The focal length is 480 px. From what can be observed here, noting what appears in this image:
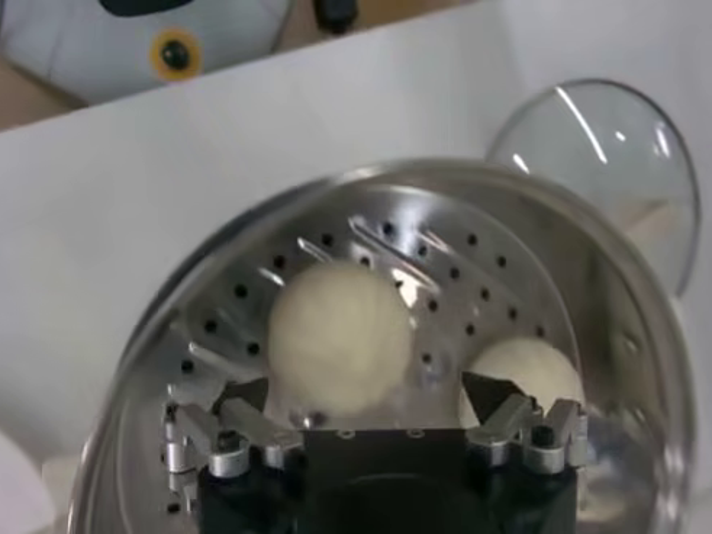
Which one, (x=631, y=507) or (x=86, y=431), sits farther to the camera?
(x=86, y=431)

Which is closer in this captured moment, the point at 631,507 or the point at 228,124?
the point at 631,507

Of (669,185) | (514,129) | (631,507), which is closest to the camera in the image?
(631,507)

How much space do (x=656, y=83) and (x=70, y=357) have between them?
61.9cm

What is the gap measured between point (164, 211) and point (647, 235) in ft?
1.35

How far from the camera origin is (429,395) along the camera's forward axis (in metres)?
0.28

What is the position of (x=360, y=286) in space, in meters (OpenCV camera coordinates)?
(0.002, 0.009, 0.223)

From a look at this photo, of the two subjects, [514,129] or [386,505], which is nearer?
[386,505]

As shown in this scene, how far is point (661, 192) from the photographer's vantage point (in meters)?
0.53

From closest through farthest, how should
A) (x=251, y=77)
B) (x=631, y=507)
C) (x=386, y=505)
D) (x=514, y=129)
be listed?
1. (x=386, y=505)
2. (x=631, y=507)
3. (x=251, y=77)
4. (x=514, y=129)

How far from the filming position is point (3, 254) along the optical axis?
13.25 inches

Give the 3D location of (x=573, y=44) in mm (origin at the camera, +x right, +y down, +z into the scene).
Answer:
(217, -222, 483)

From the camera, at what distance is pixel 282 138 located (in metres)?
0.40

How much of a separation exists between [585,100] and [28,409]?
56.7cm

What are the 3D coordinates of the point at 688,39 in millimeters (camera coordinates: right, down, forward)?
(362, -248, 529)

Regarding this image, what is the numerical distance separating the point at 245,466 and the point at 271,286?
4.52 inches

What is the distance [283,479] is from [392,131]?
0.34 metres

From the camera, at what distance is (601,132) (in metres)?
0.50

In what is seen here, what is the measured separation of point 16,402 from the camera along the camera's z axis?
0.34 meters

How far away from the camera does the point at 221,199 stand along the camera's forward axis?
0.38 m

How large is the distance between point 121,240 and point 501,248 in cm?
27.4

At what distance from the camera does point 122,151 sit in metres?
0.36

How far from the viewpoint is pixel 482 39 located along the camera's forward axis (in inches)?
17.74
